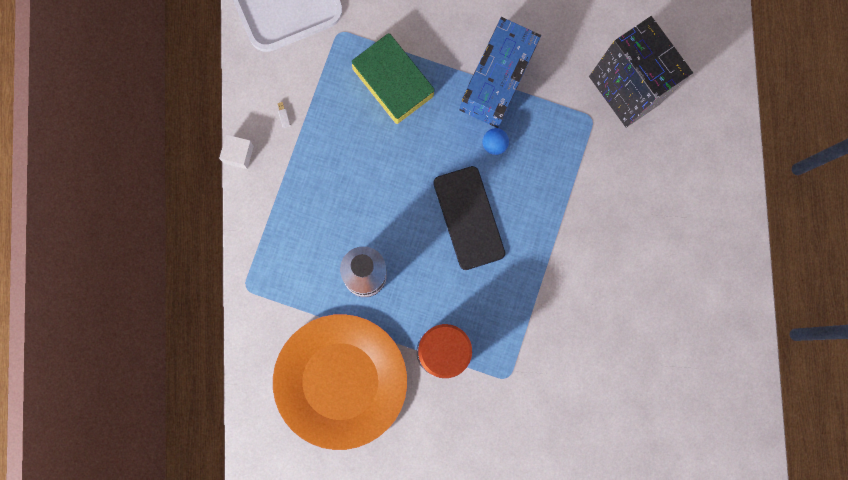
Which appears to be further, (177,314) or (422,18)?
(177,314)

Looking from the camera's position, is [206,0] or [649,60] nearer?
[649,60]

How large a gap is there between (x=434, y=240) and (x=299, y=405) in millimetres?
313

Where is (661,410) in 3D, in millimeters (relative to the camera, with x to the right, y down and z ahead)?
(352, 253, 1413)

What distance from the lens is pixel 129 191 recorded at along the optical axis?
72.48 inches

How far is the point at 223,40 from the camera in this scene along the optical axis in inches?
57.42

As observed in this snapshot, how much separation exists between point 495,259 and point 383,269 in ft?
0.672

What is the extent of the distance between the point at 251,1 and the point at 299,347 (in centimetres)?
53.5

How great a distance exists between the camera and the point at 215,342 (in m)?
2.103

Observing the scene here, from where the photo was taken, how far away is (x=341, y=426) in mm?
1384

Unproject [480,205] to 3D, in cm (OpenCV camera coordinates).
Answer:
(8.5, -5.2, 143.1)

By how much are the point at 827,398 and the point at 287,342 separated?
1347 millimetres

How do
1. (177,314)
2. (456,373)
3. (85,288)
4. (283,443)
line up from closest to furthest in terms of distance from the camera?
(456,373) < (283,443) < (85,288) < (177,314)

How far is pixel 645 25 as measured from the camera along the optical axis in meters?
1.308

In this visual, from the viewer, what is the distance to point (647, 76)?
1299mm

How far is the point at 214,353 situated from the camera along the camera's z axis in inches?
82.67

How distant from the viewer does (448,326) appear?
4.287 feet

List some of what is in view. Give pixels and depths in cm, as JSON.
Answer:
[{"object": "can", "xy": [444, 351], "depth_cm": 130.1}, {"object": "phone", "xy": [469, 218], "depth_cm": 142.8}]
